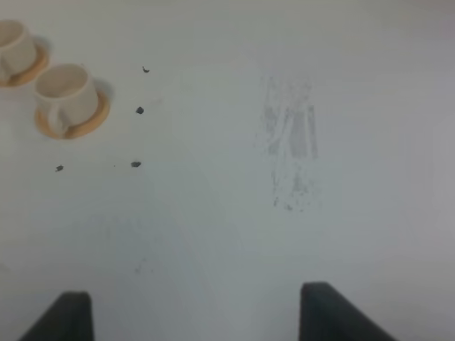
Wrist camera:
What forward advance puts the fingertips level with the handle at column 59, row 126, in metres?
0.384 metres
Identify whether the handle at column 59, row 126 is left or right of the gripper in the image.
left
